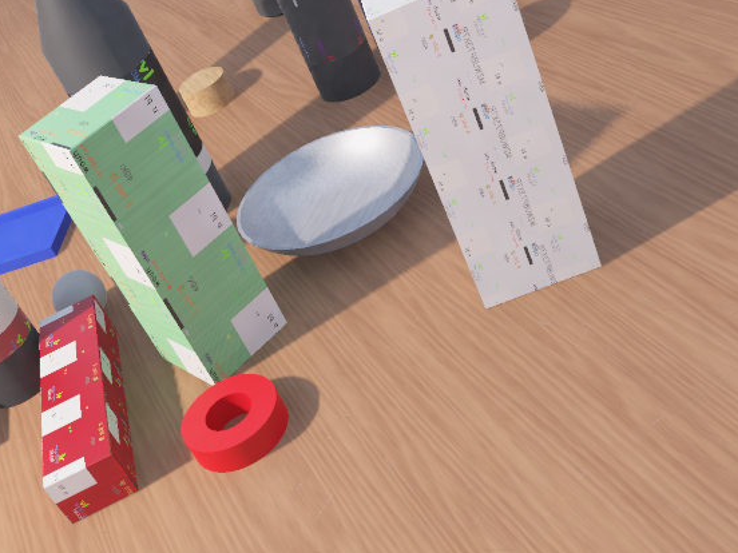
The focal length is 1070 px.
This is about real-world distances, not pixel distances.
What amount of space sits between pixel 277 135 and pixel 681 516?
570 millimetres

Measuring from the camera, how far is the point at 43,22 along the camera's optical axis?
787 mm

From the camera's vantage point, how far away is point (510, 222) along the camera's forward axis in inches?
25.25

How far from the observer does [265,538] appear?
594 mm

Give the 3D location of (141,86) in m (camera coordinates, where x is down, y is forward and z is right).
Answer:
(-0.115, 0.638, -0.138)

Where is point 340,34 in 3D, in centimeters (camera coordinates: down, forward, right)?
(-21.4, 94.0, -2.5)

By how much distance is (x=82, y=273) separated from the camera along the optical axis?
0.83 metres

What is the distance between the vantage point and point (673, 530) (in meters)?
0.51

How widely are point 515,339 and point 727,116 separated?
23.4 centimetres

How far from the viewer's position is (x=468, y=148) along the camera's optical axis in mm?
610

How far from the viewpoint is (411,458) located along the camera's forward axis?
0.60 metres

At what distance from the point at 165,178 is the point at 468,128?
0.19 m

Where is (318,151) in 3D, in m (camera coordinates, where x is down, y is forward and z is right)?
(-0.102, 0.866, -0.041)

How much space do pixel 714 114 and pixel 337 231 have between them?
0.28 metres

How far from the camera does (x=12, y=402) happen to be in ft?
2.58

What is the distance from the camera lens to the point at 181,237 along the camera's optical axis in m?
0.67

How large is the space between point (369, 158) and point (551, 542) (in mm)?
405
